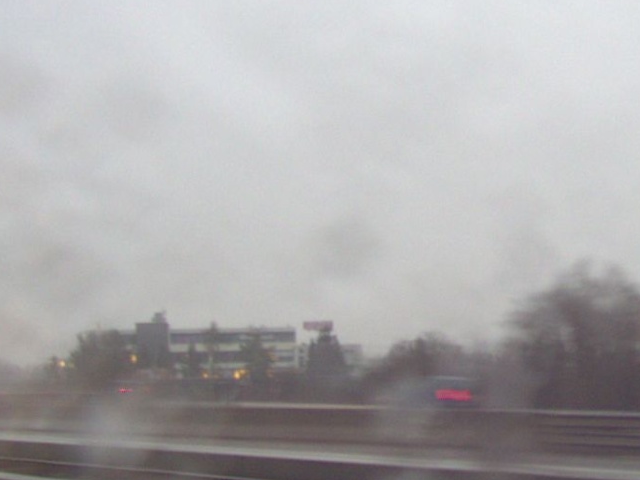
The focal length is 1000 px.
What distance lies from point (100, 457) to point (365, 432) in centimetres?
1648

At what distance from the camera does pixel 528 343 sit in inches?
1800

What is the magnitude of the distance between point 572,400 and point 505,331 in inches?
483

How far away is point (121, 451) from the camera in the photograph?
7.50m

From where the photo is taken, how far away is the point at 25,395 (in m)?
9.44

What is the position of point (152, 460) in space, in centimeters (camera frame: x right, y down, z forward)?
(-116, 152, 716)

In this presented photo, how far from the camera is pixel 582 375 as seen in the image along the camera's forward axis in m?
39.8

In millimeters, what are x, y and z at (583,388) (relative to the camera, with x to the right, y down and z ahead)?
(12356, 6704, 45368)

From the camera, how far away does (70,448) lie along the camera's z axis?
8034 mm

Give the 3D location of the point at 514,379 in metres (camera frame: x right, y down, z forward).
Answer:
(8.56, 5.91, 43.07)

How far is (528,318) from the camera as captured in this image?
45.8 meters

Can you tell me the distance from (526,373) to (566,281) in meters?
6.91

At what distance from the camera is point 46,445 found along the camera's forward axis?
9.08 metres

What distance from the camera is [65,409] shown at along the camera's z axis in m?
9.47

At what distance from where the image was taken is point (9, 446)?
9.13 m
